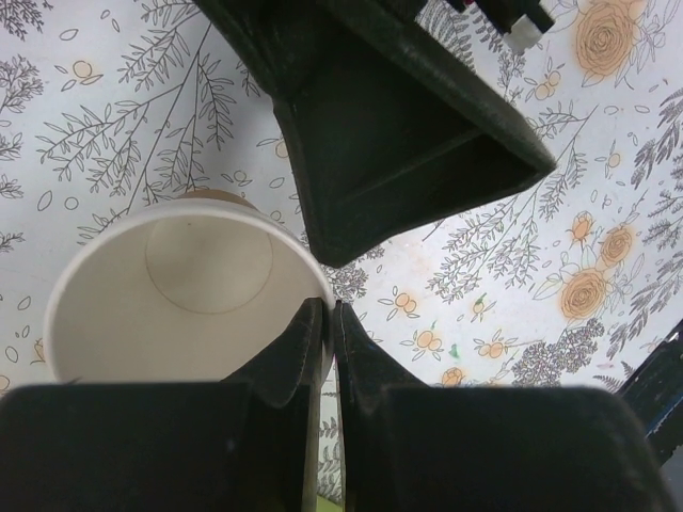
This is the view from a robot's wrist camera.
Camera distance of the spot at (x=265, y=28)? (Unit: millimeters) roughly 70mm
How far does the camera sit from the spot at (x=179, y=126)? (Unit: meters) roughly 0.20m
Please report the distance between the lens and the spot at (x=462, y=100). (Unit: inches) roughly 3in
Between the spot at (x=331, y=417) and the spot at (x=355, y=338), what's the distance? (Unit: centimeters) roughly 20cm
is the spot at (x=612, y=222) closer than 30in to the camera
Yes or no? yes
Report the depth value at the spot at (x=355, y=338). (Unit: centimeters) roughly 10cm
